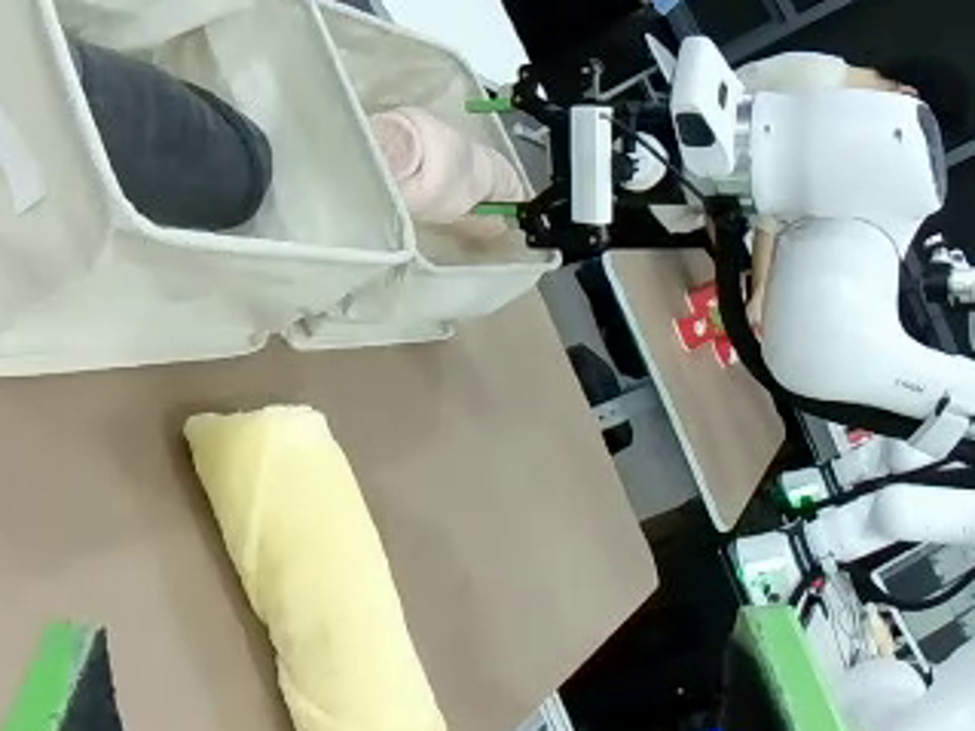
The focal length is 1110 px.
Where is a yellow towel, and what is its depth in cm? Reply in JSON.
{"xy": [276, 478], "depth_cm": 58.1}
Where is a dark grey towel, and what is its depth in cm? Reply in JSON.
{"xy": [187, 157], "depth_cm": 60.4}
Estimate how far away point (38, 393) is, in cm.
53.3
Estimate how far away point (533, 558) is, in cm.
94.5
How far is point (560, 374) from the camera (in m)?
1.196
